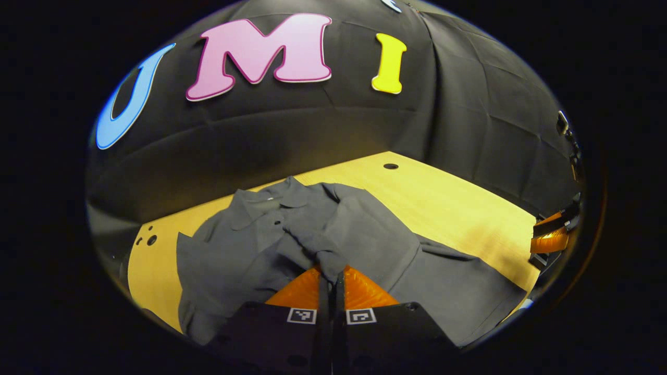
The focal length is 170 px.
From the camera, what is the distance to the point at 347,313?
0.060 metres

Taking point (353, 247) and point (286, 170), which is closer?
point (353, 247)

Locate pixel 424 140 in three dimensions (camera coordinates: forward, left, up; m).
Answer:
(0.643, -0.414, 0.257)

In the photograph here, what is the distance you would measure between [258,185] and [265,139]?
6.48 inches

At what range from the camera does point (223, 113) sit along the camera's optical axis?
0.932 ft

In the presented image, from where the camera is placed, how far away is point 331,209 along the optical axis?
34.3 centimetres

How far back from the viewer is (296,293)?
0.277 ft

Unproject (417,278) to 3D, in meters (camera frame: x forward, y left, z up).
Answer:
(0.177, -0.115, -0.135)

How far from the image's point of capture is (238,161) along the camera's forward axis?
0.391 meters

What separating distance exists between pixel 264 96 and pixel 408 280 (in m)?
0.483

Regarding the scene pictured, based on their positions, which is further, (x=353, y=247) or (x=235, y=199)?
(x=235, y=199)

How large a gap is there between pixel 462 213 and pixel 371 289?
1.213 ft

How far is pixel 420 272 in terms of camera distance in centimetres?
18.6

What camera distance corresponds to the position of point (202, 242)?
25.1cm

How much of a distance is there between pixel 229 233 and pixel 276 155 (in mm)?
262

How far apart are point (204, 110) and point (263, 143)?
0.191 metres

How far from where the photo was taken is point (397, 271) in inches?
7.48

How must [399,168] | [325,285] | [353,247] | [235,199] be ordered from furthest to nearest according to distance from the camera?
1. [399,168]
2. [235,199]
3. [353,247]
4. [325,285]

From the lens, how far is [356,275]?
0.111 m

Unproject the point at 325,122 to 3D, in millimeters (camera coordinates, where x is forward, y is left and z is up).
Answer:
(428, 22, 217)

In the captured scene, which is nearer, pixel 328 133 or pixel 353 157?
pixel 328 133

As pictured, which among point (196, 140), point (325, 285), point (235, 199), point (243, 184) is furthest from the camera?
point (243, 184)

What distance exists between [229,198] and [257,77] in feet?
1.255
